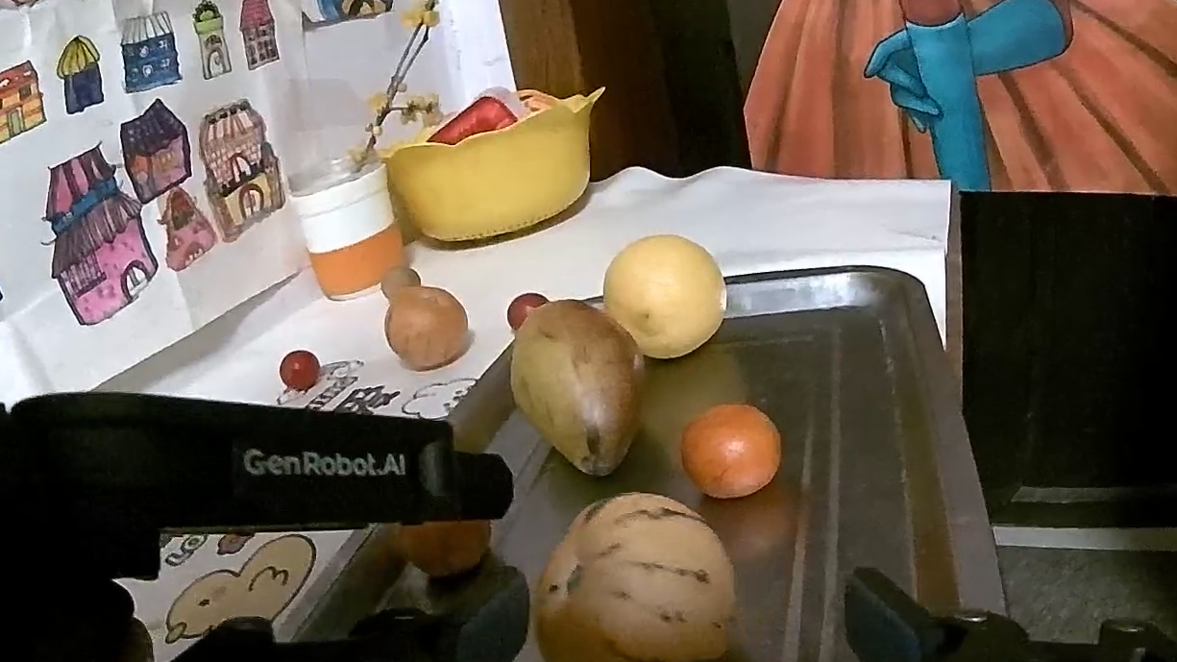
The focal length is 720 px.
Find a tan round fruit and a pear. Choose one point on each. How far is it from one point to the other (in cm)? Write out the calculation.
Tan round fruit: at (665, 290), depth ≈ 30.3 cm
Pear: at (579, 368), depth ≈ 25.4 cm
Difference across the image ≈ 4.6 cm
Depth difference = 30.3 - 25.4 = 4.9 cm
Straight-line distance = sqrt(difference across the image^2 + depth difference^2) = sqrt(4.6^2 + 4.9^2) = 6.7 cm
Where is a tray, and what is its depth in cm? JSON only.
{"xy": [841, 355], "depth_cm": 30.5}
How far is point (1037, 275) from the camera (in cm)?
85.0
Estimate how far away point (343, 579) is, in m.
0.211
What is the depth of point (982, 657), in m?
0.081
